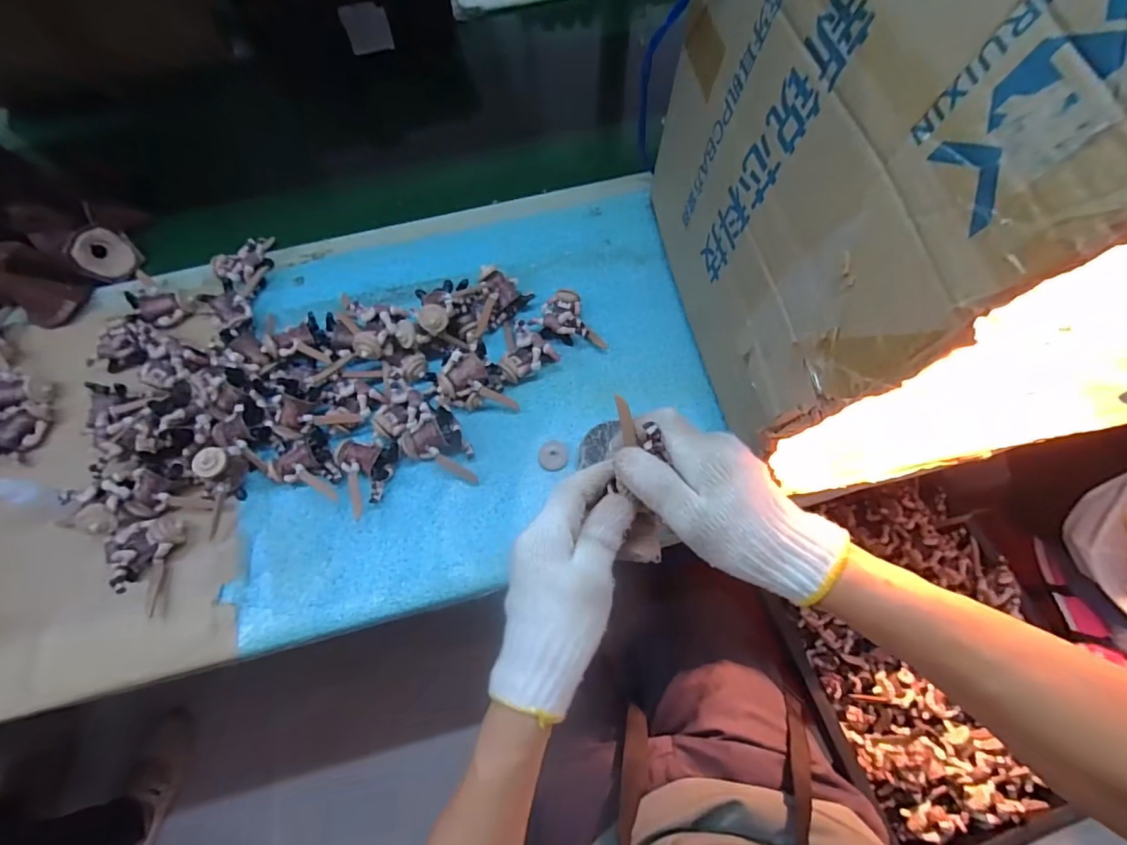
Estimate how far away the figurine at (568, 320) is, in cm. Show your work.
Opposite edges: (551, 296), (605, 350)
True size ≈ 8.2 cm
Size in the image = √((605 - 551)² + (350 - 296)²) = 76 px
Focal length ≈ 500 px
Distance = focal length × true size / size in the image = 500 × 8.2 / 76 = 53.9 cm
